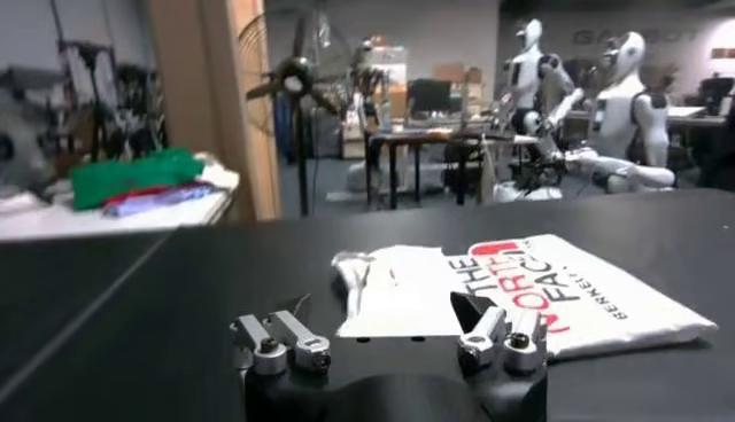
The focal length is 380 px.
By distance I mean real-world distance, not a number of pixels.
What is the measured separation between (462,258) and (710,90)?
186.49 inches

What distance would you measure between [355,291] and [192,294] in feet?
0.667

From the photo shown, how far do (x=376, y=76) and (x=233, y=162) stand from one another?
10.506ft

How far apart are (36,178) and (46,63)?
3142mm

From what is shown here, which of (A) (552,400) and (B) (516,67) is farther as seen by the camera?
(B) (516,67)

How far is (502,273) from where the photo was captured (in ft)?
1.505

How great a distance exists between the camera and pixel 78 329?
39.2 cm

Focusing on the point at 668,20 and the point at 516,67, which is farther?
the point at 668,20

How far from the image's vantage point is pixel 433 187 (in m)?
4.104

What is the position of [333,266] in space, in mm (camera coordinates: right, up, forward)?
(-45, -71, 496)

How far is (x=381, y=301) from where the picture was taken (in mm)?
412

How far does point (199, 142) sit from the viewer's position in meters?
1.524

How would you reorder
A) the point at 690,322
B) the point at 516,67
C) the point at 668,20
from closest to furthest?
1. the point at 690,322
2. the point at 516,67
3. the point at 668,20

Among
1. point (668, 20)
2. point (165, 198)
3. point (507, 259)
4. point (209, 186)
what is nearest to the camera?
point (507, 259)

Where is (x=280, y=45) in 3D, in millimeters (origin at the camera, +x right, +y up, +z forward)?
(-1611, 3083, 6928)

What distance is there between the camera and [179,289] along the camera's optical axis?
47.0 centimetres

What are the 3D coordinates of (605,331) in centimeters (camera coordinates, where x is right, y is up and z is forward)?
(21.7, -10.9, 34.1)

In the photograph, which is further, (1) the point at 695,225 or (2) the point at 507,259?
(1) the point at 695,225

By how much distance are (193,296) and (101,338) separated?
0.329 ft

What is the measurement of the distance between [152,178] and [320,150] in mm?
5541

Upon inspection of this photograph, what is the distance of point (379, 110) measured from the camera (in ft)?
14.086

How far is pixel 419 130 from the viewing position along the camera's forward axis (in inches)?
96.71

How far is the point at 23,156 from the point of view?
2097mm
